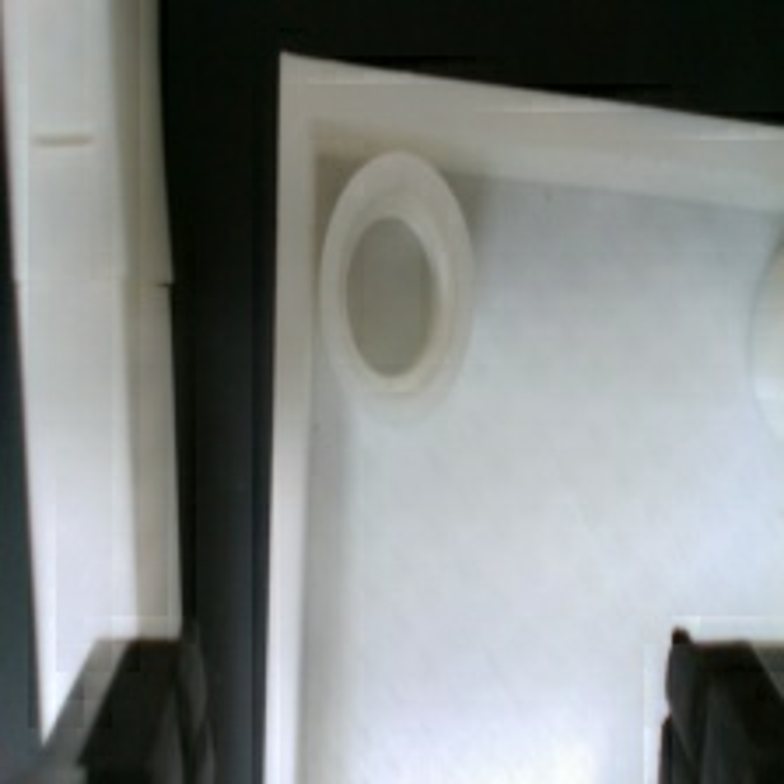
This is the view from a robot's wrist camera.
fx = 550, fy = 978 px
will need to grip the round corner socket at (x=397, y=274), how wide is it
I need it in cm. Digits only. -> 3.6
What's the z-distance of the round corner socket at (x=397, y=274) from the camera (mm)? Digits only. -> 132
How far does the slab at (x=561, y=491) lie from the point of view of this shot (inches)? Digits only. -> 5.5
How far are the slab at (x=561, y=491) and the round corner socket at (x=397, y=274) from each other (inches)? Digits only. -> 2.0
